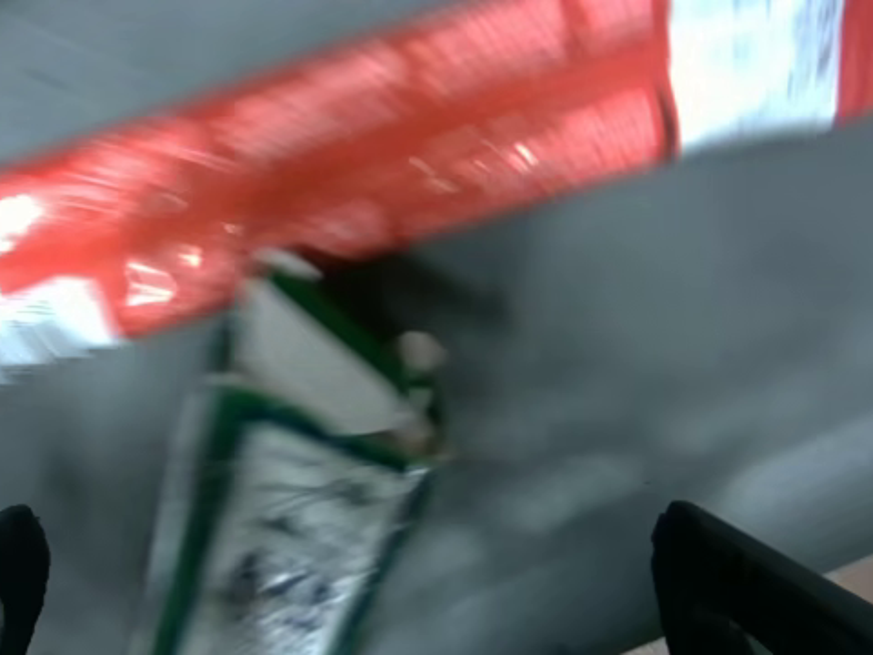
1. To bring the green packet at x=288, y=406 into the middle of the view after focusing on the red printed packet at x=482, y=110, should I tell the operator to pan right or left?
left
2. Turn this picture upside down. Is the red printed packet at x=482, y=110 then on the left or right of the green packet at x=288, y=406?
left
